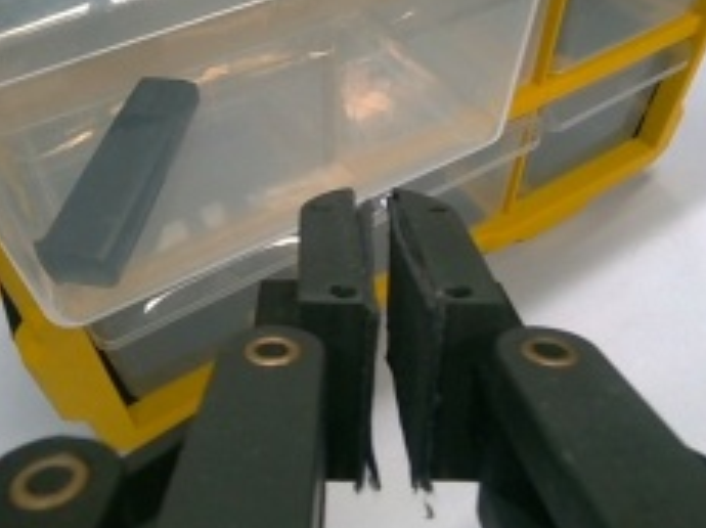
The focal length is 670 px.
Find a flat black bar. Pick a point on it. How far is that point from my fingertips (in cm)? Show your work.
Where the fingertips would meet: pixel (362, 252), depth ~ 11.4 cm
Flat black bar: pixel (118, 182), depth ~ 11.9 cm
Forward = object depth - fingertip depth = 11.9 - 11.4 = 0.5 cm
Right of the fingertips ~ -4.3 cm
Down from the fingertips ~ -1.2 cm
Straight-line distance = sqrt(forward**2 + right**2 + down**2) = sqrt(0.5**2 + (-4.3)**2 + (-1.2)**2) = 4.5 cm
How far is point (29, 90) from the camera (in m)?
0.098
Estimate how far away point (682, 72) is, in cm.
39.2
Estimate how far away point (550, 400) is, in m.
0.064
